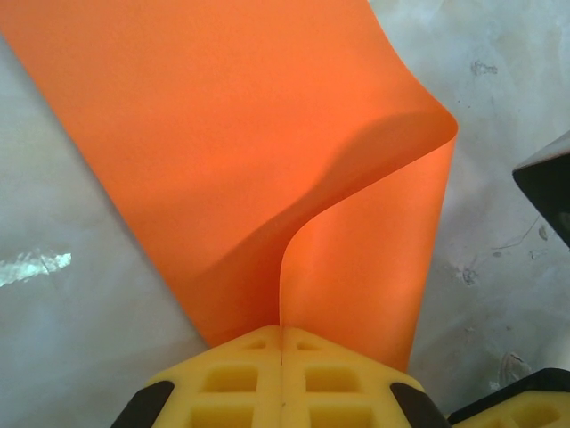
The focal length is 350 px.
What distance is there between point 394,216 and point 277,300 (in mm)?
47

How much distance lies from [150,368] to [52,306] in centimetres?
2.7

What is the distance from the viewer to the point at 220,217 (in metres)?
0.090

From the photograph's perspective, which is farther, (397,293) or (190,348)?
(397,293)

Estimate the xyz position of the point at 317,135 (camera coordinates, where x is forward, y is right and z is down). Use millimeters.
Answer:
(101, 11, -24)

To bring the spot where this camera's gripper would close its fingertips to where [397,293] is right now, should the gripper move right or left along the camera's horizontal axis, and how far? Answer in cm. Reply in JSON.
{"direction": "right", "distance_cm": 3.6}

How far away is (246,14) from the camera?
0.094 meters

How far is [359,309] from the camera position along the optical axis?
105 millimetres

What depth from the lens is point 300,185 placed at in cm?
9.9

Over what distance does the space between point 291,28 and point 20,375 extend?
109 millimetres

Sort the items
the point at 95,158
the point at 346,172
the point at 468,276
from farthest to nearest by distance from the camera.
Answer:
the point at 468,276 → the point at 346,172 → the point at 95,158

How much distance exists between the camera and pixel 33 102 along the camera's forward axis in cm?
7.7

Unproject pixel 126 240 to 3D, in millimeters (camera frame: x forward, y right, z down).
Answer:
(83, -37, 6)

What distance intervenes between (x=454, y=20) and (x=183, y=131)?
109mm

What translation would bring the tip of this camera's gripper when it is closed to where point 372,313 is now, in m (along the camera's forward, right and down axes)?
(0.013, 0.028, -0.005)

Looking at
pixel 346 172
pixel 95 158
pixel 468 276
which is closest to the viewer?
pixel 95 158

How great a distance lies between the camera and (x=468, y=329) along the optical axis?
0.125m

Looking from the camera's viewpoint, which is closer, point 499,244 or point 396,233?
point 396,233

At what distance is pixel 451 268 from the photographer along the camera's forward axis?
123mm

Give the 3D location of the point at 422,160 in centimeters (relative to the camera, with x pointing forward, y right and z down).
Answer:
(11.6, 4.8, -1.9)

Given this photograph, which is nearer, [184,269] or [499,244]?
[184,269]

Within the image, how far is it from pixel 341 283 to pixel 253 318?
0.028 m

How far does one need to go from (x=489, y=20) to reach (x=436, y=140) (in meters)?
0.058

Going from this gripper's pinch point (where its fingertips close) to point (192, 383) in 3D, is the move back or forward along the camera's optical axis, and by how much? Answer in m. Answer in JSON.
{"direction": "back", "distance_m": 0.031}

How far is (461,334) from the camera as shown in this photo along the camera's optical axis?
12.4cm

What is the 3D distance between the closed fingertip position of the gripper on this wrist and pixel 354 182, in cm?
5.1

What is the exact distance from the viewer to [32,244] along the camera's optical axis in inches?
3.00
